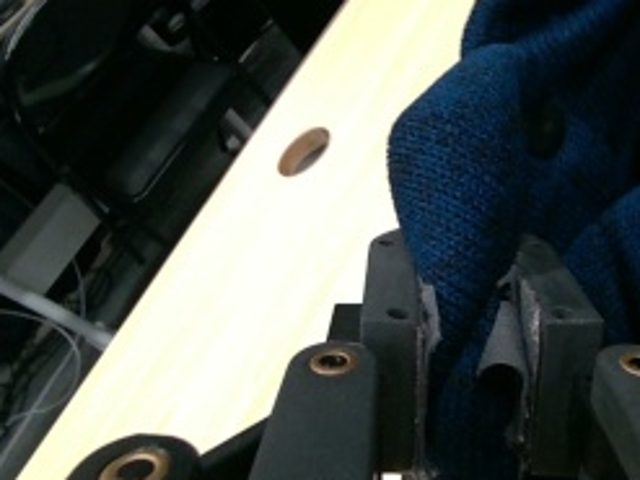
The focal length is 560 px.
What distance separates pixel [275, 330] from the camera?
Maybe 33.7 centimeters.
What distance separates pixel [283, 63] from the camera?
Maybe 214.7 centimeters.
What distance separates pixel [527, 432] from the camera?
Maybe 7.4 centimeters.
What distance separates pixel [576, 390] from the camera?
Maybe 6.8 centimeters.
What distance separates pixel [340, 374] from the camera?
Maybe 6.6 centimeters.
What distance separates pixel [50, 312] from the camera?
Maybe 159.9 centimeters.
